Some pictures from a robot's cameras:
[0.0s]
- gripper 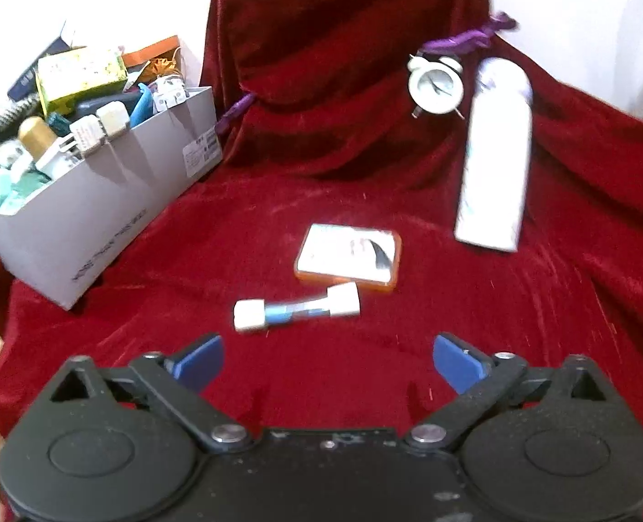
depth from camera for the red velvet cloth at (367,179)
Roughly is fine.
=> 15 inches
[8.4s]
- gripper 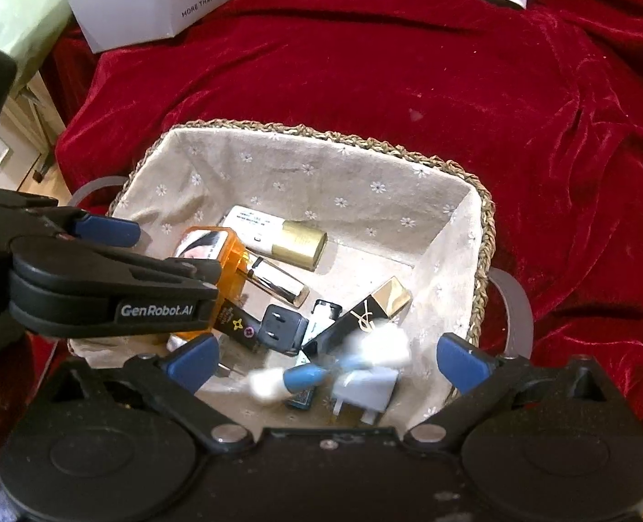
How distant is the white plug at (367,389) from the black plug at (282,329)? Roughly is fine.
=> 3 inches
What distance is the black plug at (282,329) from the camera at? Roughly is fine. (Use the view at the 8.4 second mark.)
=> 9 inches
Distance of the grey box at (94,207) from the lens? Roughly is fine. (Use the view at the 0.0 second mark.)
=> 11 inches
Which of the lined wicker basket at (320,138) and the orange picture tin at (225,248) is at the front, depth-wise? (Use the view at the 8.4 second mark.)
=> the lined wicker basket
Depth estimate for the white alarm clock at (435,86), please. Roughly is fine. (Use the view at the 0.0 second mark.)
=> 11 inches
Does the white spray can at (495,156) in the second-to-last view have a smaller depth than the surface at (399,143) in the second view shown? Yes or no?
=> no
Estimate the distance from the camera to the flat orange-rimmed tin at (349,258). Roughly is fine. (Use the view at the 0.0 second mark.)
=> 11 inches
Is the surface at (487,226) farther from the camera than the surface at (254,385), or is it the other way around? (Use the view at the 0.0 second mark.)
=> the surface at (487,226)
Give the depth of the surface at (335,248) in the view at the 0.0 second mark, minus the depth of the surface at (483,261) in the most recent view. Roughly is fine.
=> 5 inches
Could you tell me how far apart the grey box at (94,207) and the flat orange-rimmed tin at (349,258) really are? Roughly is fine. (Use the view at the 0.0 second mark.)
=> 10 inches
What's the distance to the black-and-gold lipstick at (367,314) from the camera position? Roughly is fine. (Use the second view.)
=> 8 inches
